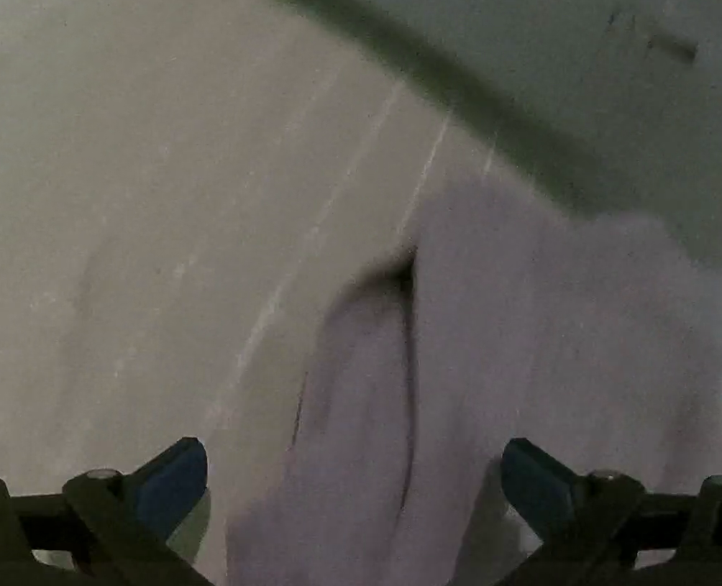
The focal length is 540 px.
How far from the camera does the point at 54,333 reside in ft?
0.542

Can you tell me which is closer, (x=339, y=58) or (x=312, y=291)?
(x=312, y=291)

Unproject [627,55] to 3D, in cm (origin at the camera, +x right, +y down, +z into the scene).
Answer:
(16.8, -14.9, 28.0)

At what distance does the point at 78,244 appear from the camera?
183 millimetres

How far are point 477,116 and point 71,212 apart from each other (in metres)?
0.279

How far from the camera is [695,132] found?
304mm

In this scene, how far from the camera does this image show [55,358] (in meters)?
0.162

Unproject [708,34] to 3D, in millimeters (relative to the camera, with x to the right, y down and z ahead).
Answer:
(208, -154, 239)

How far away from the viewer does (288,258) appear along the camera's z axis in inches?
9.02

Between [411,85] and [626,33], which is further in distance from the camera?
[411,85]

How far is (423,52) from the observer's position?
0.339 m

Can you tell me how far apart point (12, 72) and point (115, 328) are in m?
0.139

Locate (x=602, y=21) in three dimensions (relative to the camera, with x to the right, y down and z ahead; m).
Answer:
(0.147, -0.164, 0.267)

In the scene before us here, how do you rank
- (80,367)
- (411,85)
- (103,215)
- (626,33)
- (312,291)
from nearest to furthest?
(80,367)
(103,215)
(312,291)
(626,33)
(411,85)

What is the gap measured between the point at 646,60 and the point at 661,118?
4.9cm

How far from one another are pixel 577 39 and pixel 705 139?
11.9 centimetres

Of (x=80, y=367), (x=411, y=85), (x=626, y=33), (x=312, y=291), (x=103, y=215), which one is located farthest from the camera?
(x=411, y=85)

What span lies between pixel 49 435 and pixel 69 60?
0.176 metres

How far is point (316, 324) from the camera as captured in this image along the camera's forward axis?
222mm

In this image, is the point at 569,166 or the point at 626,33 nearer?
the point at 626,33

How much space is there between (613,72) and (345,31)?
0.586ft

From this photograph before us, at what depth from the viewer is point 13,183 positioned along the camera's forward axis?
0.176 metres

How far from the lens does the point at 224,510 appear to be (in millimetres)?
170
